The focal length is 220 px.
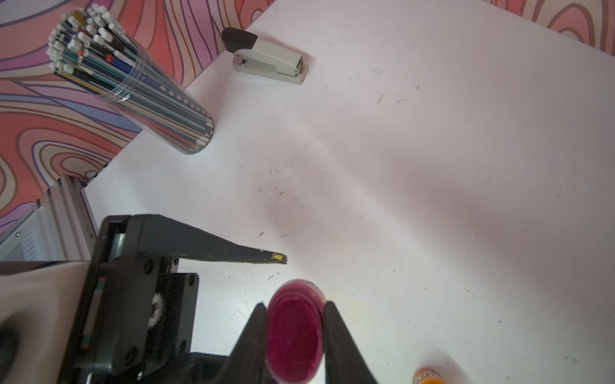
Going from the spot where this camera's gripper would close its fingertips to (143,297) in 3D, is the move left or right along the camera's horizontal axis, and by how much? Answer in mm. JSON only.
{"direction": "left", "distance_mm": 85}

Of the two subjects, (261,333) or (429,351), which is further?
(429,351)

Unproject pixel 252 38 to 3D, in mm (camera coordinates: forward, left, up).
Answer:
(352, 73, 234)

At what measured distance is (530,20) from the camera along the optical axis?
300mm

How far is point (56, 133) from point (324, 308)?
588mm

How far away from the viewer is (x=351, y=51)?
0.359 m

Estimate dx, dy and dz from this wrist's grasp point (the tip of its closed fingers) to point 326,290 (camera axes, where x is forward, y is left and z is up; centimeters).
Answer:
(17.6, -3.6, -6.5)

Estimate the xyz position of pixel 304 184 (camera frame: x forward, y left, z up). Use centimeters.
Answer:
(31.6, -1.1, 1.0)

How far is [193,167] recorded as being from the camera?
1.238 feet

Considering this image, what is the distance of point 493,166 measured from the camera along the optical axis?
262 millimetres

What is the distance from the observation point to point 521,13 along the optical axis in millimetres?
309

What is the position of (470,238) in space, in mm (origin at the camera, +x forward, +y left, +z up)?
(248, -200, -51)

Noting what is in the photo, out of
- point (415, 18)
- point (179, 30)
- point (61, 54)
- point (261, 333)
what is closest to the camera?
point (261, 333)

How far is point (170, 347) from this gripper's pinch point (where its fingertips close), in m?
0.086

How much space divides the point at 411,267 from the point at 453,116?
19.6 cm

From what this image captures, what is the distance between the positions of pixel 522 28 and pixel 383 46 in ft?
0.593

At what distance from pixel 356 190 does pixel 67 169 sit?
23.30 inches

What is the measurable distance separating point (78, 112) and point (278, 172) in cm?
41.2

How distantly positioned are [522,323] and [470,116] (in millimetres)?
227

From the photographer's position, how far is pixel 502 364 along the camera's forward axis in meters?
0.213

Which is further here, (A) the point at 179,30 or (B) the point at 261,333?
(A) the point at 179,30

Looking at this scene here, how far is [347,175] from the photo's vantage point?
304 millimetres

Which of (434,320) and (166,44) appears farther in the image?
(166,44)

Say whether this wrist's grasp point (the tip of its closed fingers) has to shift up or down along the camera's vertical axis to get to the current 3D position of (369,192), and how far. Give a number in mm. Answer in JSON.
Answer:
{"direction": "up", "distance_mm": 50}

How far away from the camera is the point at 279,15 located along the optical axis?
1.392 ft

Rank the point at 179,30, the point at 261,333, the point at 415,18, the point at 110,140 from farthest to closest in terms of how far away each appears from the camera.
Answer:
1. the point at 110,140
2. the point at 179,30
3. the point at 415,18
4. the point at 261,333

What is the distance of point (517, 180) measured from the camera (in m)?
0.252
